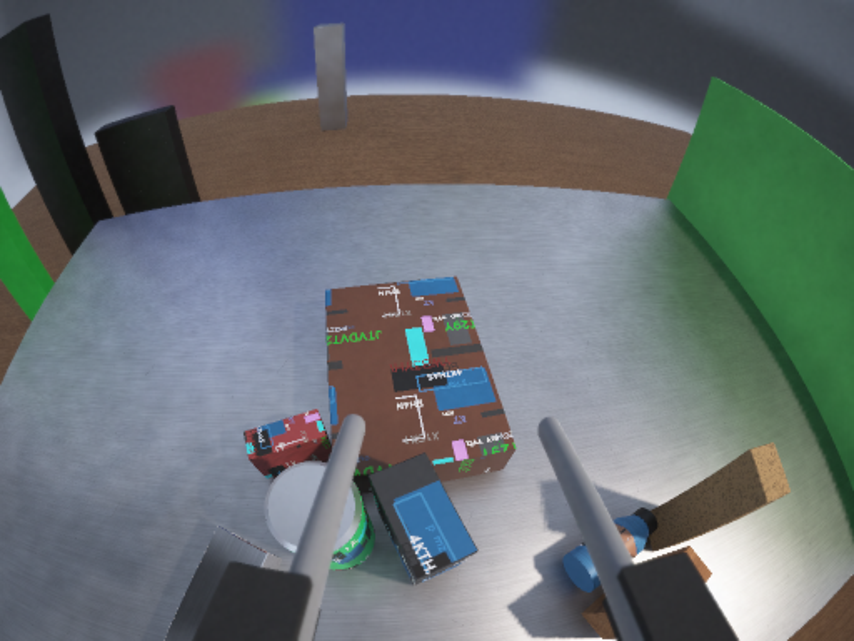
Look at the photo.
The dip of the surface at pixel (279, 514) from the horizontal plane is 1°.
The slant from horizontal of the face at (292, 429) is 0°.
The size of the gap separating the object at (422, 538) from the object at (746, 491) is 202 mm.
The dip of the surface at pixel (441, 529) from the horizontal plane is 0°.
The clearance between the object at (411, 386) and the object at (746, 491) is 166 mm.
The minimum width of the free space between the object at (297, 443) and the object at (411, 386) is 5 mm.
